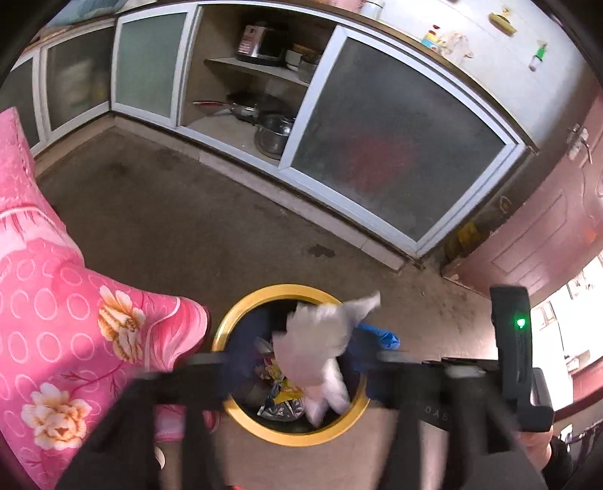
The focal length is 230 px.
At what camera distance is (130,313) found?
0.113 metres

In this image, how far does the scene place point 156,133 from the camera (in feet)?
2.797

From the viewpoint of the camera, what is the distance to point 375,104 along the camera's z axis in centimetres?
52.3

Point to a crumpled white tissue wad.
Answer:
[316, 350]

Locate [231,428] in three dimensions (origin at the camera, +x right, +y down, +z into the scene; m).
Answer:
(-0.166, 0.412, 0.424)

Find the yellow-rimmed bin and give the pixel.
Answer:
[241,316]

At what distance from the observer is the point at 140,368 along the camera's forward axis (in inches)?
4.29

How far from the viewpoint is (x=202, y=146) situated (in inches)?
32.93

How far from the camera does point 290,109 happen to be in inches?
40.43

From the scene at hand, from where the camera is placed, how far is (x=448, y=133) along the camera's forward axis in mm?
487

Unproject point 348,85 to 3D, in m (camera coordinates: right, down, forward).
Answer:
(0.132, -0.476, 0.509)

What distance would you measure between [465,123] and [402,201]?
34.8cm

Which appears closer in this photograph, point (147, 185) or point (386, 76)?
point (386, 76)

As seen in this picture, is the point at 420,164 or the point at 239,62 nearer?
the point at 420,164

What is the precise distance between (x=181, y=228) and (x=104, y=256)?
28.7 centimetres

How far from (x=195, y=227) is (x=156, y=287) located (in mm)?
245

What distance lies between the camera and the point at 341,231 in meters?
0.896

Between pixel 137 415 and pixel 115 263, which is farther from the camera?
pixel 115 263

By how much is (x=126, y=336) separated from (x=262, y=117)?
3.265 ft
